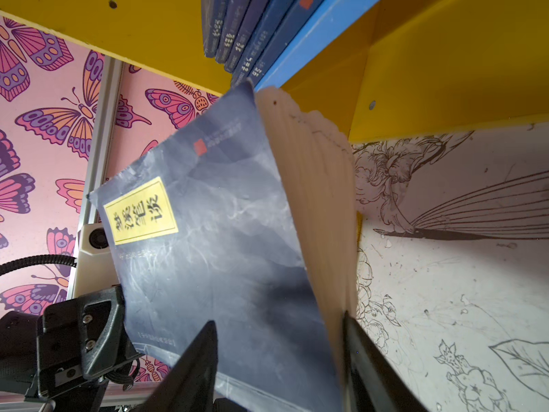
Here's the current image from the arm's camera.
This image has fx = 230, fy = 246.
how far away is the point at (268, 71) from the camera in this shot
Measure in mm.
Approximately 171 mm
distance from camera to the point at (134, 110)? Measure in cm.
Approximately 54.5 cm
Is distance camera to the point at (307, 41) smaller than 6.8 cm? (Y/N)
N
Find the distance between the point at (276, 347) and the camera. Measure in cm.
Approximately 10.9 cm
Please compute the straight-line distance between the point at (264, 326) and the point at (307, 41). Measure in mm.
Approximately 135 mm
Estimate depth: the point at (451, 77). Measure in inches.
Approximately 7.0 in
